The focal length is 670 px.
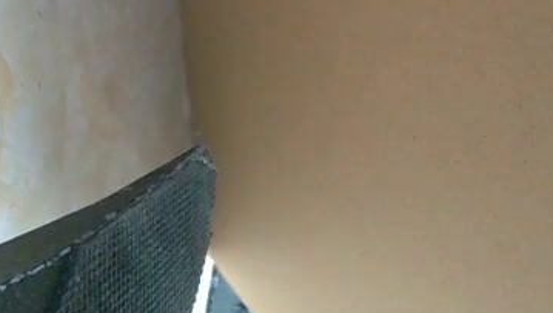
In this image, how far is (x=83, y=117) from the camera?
27.8 cm

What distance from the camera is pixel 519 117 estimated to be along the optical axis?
0.163 metres

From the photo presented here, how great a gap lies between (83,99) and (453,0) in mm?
160

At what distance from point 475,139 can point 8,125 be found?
14.4 centimetres

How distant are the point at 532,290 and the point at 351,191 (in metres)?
0.090

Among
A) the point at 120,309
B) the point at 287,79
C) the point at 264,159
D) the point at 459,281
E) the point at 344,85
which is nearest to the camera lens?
the point at 120,309

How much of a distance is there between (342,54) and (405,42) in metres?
0.038

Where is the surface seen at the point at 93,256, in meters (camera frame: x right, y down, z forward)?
(-0.024, 0.013, 0.099)

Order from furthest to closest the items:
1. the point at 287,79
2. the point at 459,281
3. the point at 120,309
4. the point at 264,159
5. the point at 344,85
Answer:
1. the point at 264,159
2. the point at 287,79
3. the point at 344,85
4. the point at 459,281
5. the point at 120,309

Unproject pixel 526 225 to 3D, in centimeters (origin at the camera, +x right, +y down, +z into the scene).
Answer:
(6.6, 1.9, 17.3)

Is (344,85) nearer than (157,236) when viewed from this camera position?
No

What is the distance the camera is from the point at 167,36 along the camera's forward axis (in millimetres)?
373

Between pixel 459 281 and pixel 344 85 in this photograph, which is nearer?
pixel 459 281

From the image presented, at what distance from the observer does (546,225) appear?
0.165 meters

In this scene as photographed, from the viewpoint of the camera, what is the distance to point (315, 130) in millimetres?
269

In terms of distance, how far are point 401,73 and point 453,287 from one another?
2.75 inches

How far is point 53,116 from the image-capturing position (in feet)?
0.832

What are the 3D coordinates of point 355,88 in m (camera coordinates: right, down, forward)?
(0.028, -0.024, 0.232)

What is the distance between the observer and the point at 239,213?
37.2 cm

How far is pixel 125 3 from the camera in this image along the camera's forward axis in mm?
315

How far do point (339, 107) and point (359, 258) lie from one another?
0.061 metres

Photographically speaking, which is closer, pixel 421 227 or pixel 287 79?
pixel 421 227

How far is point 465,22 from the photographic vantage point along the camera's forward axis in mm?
172
